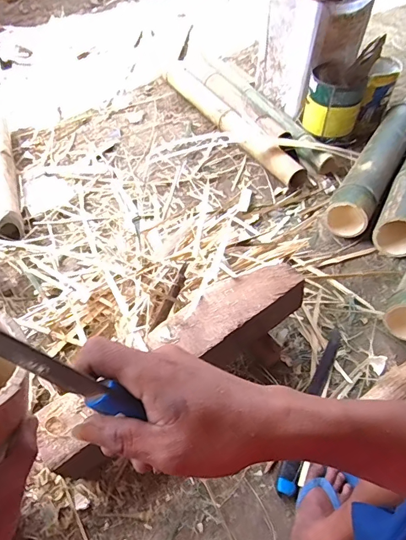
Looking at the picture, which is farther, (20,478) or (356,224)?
(356,224)

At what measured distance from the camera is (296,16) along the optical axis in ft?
4.817

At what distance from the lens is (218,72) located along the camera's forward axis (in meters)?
1.756

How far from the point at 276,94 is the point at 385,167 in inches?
22.91

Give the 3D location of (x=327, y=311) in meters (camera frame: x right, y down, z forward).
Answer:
(0.294, 0.105, 1.004)

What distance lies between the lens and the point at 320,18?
1415 millimetres

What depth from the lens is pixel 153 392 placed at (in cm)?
22.8

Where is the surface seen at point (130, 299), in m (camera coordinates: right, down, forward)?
(-0.165, 0.073, 0.944)

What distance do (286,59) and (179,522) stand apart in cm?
148.4

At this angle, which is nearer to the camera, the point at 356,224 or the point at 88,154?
the point at 356,224

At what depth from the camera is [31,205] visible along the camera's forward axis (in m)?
1.279

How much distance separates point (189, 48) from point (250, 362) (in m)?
1.768

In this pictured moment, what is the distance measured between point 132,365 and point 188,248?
83.9cm

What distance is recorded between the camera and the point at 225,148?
1.528m

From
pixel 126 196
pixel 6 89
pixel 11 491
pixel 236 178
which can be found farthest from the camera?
pixel 6 89

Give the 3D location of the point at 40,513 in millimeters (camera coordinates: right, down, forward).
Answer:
(-304, 455, 718)

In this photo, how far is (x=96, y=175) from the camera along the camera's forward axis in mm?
1404

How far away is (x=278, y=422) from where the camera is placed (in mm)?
237

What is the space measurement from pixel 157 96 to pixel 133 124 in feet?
0.776

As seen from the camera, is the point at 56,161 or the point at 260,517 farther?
the point at 56,161

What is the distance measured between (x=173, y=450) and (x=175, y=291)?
0.708 meters

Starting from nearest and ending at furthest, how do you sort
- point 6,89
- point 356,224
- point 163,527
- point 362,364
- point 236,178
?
1. point 163,527
2. point 362,364
3. point 356,224
4. point 236,178
5. point 6,89

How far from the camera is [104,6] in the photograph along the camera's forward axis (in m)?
2.530
